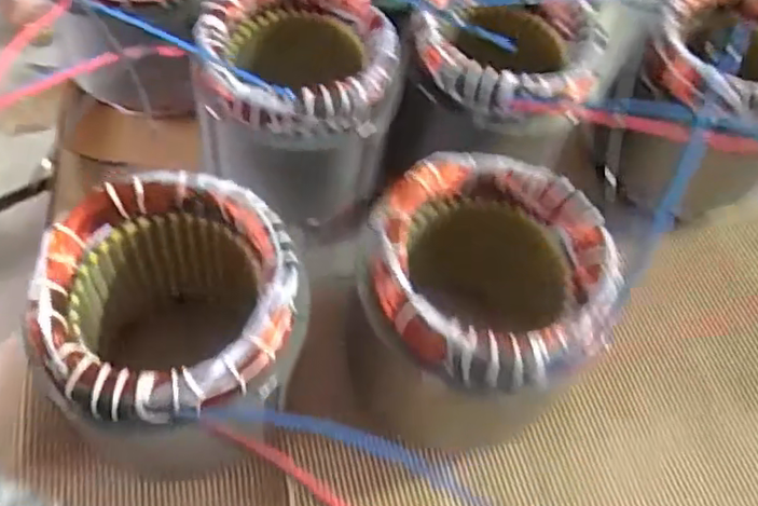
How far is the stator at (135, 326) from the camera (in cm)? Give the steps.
Edge pixels: (165, 171), (165, 477)
Real size ≈ 19.1 cm
Size in pixels = 477 - 171 = 306 px
Focal length ≈ 660 px
Distance from the camera = focal length · real size / size in pixels = 660 · 19.1 / 306 = 41.2 cm
